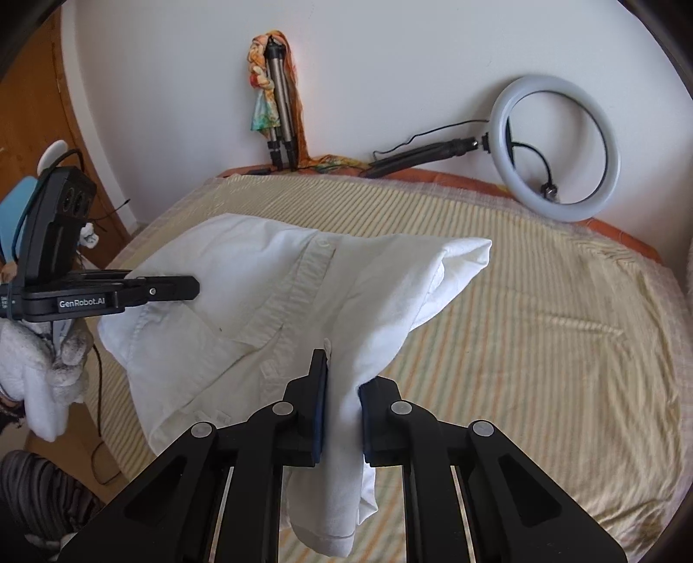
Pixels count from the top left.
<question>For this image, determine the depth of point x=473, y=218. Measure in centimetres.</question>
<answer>34.1</answer>
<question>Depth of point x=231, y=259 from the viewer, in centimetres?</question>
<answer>21.4</answer>
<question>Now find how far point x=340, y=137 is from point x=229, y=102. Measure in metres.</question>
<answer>0.333</answer>
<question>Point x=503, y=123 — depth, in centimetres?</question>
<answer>30.9</answer>
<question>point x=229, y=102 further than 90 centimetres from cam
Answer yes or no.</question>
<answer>no</answer>
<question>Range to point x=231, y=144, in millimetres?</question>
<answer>640</answer>
